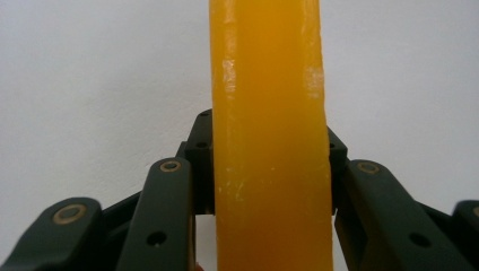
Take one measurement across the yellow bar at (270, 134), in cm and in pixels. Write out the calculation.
Physical size ≈ 3.4 cm
Endpoints: (213, 136), (326, 133)
Size in pixels = √((326 − 213)² + (136 − 133)²) = 113 px
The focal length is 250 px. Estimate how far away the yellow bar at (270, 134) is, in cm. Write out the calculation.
Depth = focal length × physical size / size in pixels = 250 × 3.4 / 113 = 7.5 cm
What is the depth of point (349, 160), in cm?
8.0
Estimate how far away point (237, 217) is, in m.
0.071
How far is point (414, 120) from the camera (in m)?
0.158
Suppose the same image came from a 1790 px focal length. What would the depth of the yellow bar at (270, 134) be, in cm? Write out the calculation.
Depth = focal length × physical size / size in pixels = 1790 × 3.4 / 113 = 53.9 cm
